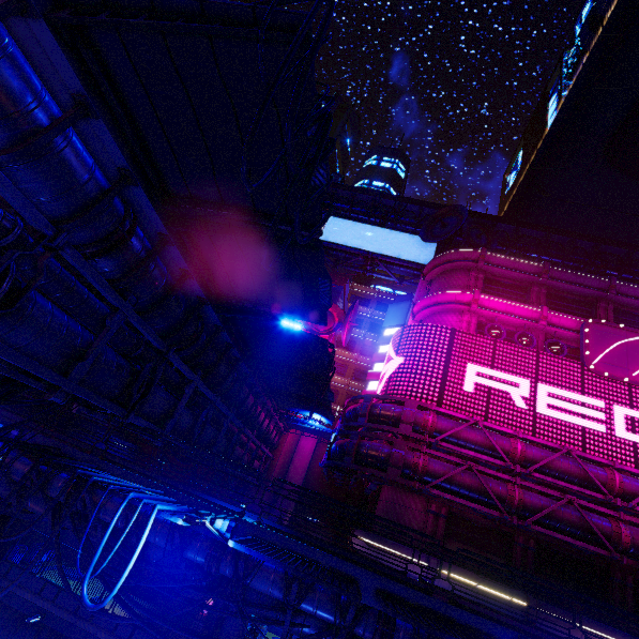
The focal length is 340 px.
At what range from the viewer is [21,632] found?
727 inches

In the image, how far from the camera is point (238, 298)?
12356 mm

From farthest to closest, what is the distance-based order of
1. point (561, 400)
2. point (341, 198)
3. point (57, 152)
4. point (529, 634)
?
1. point (341, 198)
2. point (561, 400)
3. point (529, 634)
4. point (57, 152)

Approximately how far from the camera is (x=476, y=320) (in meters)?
26.5

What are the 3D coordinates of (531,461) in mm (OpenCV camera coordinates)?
(11828, 7959, 18605)

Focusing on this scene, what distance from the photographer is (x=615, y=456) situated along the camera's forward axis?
64.2 ft

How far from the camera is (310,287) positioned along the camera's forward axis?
1021 cm

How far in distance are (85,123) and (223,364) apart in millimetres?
10182

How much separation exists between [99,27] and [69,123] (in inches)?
65.5

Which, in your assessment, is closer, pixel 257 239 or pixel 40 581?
pixel 257 239

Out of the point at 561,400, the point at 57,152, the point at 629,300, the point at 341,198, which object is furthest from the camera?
the point at 341,198

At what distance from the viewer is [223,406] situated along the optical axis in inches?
635

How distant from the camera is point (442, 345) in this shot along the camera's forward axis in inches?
942

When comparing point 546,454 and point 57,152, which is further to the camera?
point 546,454

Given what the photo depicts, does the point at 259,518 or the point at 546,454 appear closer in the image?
the point at 259,518

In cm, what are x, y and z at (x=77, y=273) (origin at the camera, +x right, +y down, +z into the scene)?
(-626, -118, 908)

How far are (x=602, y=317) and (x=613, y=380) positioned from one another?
21.5ft

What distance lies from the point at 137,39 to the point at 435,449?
70.5ft

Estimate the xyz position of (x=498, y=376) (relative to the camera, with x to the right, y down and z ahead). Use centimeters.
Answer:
(1195, 381, 2247)

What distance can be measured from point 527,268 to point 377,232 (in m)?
16.7

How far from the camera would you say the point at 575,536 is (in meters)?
17.7

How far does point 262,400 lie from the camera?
22.2 m

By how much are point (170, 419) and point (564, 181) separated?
208 feet
